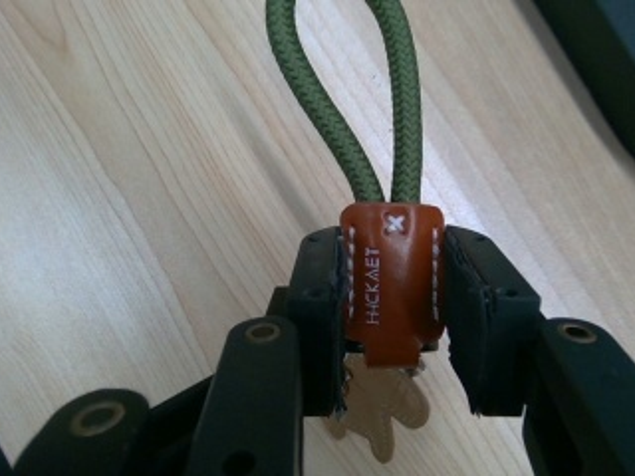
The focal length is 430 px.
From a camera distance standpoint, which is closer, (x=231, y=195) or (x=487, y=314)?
(x=487, y=314)

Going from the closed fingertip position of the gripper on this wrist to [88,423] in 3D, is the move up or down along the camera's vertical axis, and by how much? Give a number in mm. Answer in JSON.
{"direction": "down", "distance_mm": 18}

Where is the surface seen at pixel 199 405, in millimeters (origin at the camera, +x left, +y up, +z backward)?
(18, -26, -69)

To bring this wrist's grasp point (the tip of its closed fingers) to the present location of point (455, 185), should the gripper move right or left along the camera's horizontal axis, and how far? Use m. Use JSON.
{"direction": "right", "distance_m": 0.038}

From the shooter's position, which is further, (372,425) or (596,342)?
(372,425)

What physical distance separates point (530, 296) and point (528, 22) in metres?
0.155

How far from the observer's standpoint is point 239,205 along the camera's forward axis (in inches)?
7.09

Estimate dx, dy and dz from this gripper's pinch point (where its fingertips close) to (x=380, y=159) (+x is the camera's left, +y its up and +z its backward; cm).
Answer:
(-0.7, 3.9, -6.5)

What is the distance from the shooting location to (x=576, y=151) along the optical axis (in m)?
0.169

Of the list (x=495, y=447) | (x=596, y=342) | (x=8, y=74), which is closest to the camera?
(x=596, y=342)

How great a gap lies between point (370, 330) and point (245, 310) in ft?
0.300

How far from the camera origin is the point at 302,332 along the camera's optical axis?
76 millimetres

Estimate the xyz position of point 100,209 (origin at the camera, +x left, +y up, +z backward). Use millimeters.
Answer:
(89, 12, -185)

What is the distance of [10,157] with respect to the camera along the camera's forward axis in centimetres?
19.0

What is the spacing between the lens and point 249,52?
185 millimetres

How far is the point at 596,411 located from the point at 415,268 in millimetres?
48

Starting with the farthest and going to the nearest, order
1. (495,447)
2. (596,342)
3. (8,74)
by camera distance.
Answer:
1. (8,74)
2. (495,447)
3. (596,342)

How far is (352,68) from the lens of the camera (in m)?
0.180

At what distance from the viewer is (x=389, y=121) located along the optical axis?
0.581 ft

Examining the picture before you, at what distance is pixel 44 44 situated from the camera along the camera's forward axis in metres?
0.193

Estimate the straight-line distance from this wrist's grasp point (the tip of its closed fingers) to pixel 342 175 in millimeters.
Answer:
74

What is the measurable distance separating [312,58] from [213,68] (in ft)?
0.138

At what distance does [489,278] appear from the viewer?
0.076m

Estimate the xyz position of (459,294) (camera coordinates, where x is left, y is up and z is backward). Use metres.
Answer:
(-0.029, -0.011, -0.085)

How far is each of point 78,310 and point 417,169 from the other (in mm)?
154

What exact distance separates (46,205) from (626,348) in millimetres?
243
